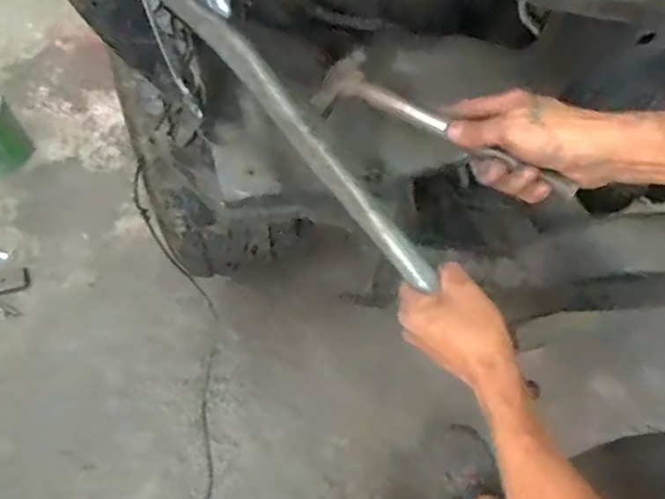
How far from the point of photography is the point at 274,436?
124.4 centimetres

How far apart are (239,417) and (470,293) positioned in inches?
35.51

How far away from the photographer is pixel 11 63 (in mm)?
1578

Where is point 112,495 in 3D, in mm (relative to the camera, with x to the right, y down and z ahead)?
(-467, 522, 1178)

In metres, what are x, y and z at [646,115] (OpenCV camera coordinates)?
(0.222, -0.095, 0.400)

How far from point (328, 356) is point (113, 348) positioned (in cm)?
49.8

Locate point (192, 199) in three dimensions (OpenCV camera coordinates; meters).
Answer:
(-0.194, -0.069, 0.771)

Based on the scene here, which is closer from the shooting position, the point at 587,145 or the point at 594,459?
the point at 587,145

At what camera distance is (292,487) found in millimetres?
1205

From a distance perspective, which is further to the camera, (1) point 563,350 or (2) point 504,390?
(1) point 563,350

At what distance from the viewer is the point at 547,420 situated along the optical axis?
131.8 centimetres

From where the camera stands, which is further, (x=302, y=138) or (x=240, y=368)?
(x=240, y=368)

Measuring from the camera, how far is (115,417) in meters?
1.234

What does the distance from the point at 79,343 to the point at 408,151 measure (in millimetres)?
1012

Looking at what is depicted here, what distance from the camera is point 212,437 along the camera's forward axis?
4.054ft

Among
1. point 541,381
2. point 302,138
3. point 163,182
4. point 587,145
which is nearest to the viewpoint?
point 587,145

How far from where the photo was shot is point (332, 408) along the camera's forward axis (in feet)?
4.169

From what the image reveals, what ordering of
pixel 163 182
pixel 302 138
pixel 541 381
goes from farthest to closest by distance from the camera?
pixel 541 381
pixel 163 182
pixel 302 138

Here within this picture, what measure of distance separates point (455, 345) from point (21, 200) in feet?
4.376

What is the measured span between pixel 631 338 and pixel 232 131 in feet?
3.966

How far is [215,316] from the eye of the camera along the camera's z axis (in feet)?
4.280

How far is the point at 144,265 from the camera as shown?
53.21 inches

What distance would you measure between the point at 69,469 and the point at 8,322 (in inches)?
14.88
